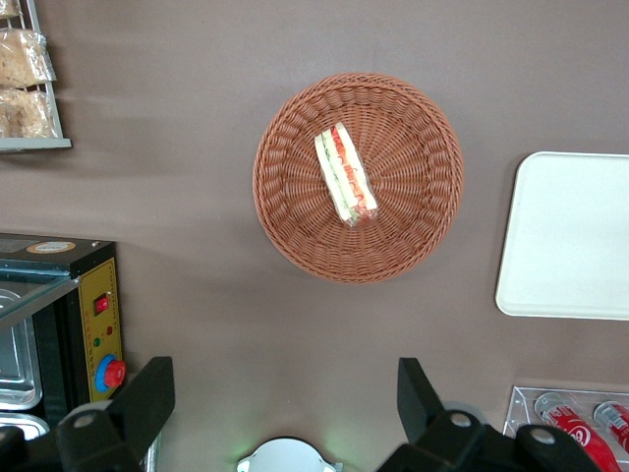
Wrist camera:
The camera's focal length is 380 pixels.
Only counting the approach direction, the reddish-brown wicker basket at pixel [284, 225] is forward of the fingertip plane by 16.5 in.
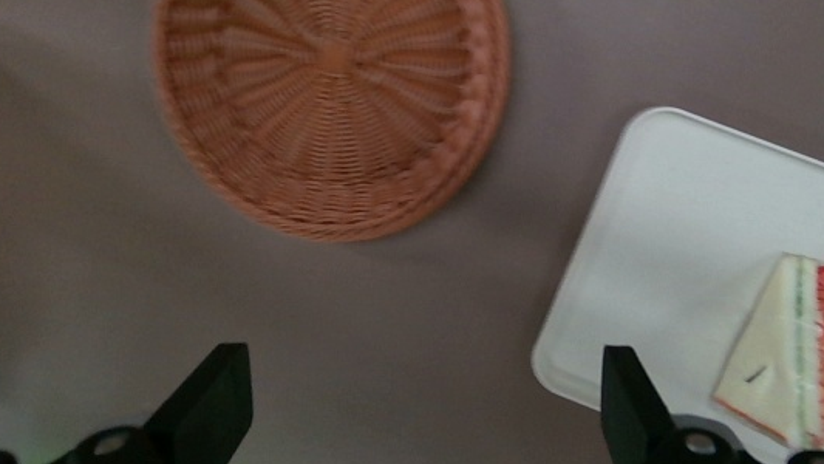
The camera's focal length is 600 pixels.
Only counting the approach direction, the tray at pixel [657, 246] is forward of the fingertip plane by 12.7 in.
